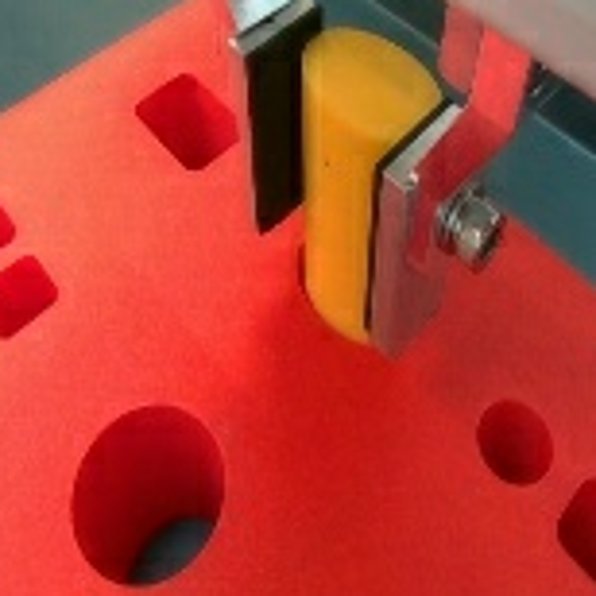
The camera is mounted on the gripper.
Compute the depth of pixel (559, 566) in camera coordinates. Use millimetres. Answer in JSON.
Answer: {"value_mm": 126}
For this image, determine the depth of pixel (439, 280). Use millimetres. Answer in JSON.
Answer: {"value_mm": 132}
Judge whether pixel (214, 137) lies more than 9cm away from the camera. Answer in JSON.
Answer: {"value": true}
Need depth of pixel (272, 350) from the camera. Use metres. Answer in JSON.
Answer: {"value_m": 0.156}
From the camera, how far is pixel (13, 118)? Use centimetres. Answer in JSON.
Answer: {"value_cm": 20.2}
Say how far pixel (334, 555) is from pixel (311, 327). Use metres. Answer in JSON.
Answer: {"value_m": 0.047}
